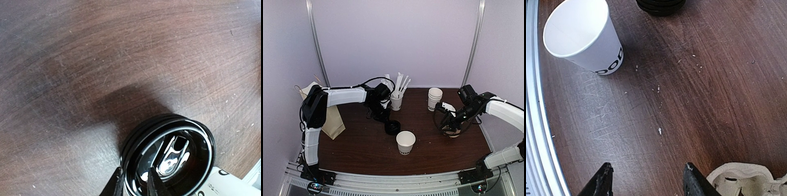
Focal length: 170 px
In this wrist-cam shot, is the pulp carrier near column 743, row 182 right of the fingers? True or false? true
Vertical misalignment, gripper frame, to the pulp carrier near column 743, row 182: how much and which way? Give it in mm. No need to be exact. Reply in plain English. In the tool frame, the up-or-down offset from the tool line to the pulp carrier near column 743, row 182 is 126 millimetres down.
